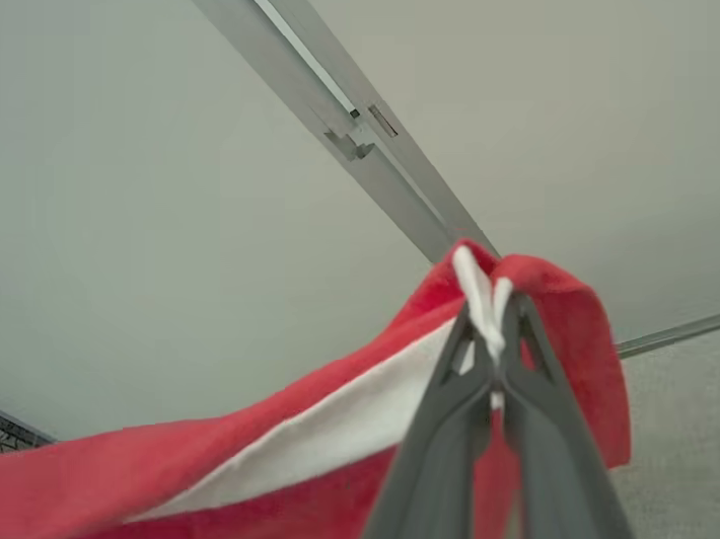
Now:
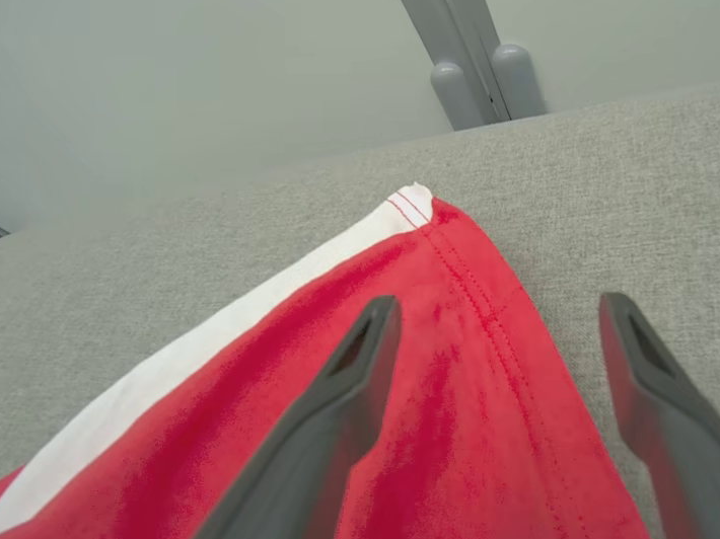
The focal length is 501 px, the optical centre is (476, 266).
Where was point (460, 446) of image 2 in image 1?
out of view
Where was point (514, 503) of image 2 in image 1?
out of view
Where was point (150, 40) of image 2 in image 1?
[228, 322]
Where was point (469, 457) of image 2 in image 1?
out of view
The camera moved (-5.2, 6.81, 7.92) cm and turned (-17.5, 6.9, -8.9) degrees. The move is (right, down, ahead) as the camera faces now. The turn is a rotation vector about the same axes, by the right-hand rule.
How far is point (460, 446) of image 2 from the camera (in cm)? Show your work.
Match in image 1: out of view, so can't triangulate
Estimated depth ≈ 14.5 cm
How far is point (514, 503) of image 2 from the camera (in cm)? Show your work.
Match in image 1: out of view, so can't triangulate
Estimated depth ≈ 13.1 cm
